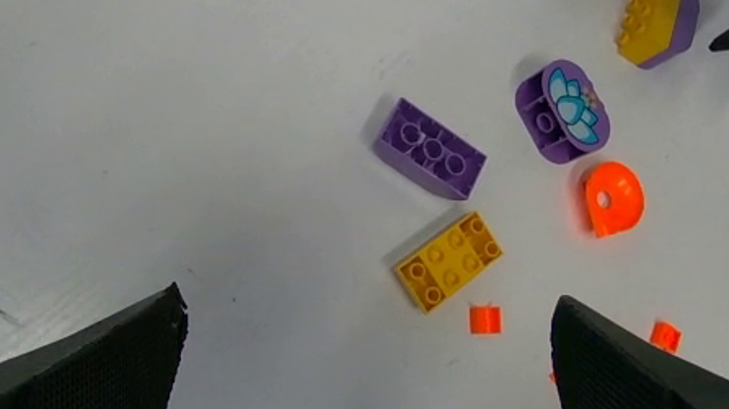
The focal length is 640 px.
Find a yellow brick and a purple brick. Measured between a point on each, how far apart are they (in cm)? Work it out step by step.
Yellow brick: pixel (449, 261), depth ≈ 36.3 cm
Purple brick: pixel (428, 147), depth ≈ 37.6 cm
Gap in the image plane ≈ 6.7 cm
Depth gap = 37.6 - 36.3 = 1.3 cm
Distance = √(gap in the image plane² + depth gap²) = √(6.7² + 1.3²) = 6.8 cm
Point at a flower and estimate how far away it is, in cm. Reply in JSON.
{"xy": [563, 111], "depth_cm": 39.8}
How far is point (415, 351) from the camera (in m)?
0.366
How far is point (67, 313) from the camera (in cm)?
30.0
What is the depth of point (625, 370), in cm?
10.2
